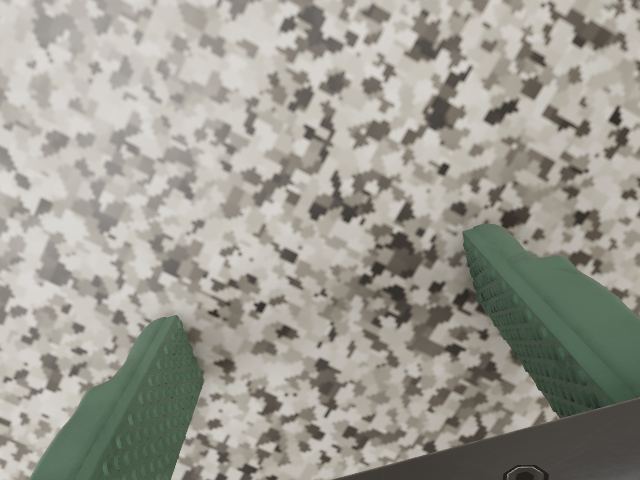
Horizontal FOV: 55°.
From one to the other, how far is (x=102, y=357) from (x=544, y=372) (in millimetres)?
131

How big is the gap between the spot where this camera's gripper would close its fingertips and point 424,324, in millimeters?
30

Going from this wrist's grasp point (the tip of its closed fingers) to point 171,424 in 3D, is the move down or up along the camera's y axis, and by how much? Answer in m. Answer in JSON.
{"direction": "down", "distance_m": 0.026}

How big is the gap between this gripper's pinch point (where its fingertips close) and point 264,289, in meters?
0.020

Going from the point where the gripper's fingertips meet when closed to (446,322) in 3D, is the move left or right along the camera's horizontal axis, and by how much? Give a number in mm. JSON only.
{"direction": "right", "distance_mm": 36}

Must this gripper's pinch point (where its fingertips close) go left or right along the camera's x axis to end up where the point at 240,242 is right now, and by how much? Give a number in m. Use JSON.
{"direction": "left", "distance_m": 0.026}

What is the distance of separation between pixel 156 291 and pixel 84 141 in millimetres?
48

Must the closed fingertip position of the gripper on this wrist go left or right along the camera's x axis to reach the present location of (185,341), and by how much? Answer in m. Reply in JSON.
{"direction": "left", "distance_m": 0.043}

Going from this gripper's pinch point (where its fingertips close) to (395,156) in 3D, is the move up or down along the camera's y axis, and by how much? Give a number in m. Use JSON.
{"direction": "up", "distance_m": 0.044}

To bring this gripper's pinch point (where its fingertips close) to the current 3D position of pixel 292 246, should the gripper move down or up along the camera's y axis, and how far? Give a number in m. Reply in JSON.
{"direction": "up", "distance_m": 0.019}

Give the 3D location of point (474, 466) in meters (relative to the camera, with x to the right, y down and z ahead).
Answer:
(0.017, 0.025, 0.068)

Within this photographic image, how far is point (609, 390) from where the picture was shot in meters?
0.091

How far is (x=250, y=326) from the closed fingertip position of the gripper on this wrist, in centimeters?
2.5

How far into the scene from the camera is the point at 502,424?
198mm

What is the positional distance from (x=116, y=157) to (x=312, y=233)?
0.194 ft

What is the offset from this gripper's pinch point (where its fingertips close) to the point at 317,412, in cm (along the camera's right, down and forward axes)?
(-0.3, 3.5, 1.1)

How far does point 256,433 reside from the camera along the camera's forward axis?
0.649 ft

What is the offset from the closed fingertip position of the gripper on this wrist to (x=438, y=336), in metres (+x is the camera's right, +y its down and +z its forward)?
(0.034, 0.009, 0.004)

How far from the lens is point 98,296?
0.183m

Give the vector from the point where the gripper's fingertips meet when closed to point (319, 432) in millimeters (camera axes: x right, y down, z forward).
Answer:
(-3, 42, 14)
